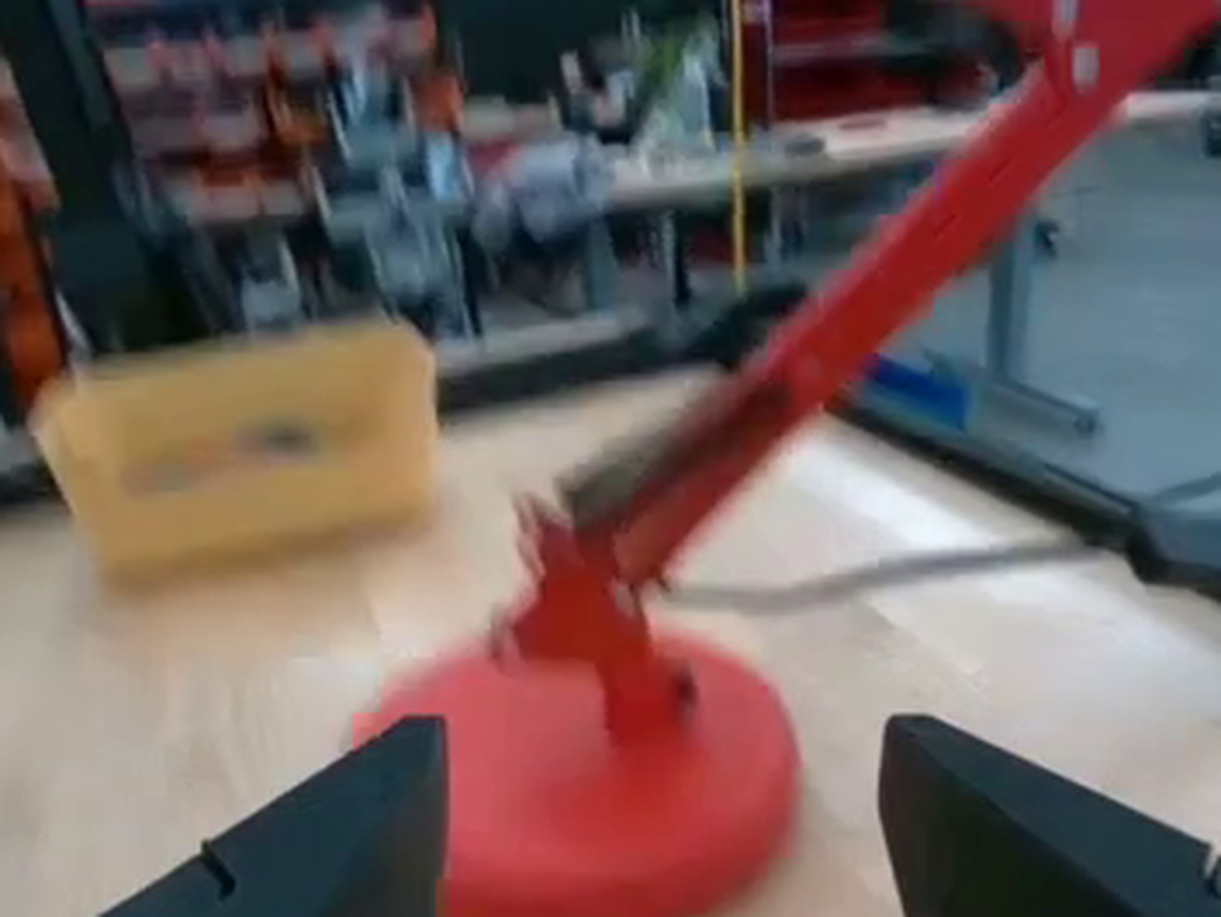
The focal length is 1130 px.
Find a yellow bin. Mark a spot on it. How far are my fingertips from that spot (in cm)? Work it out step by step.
Where the fingertips would meet: pixel (660, 756), depth ≈ 10.9 cm
Yellow bin: pixel (295, 461), depth ≈ 56.0 cm
Ahead = object depth - fingertip depth = 56.0 - 10.9 = 45.1 cm
Right of the fingertips ≈ -13.8 cm
Down from the fingertips ≈ -7.0 cm
Total distance = sqrt(ahead^2 + right^2 + down^2) = sqrt(45.1^2 + (-13.8)^2 + (-7.0)^2) = 47.7 cm
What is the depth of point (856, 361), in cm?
27.3
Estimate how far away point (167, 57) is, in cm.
204.0
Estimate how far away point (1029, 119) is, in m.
0.24
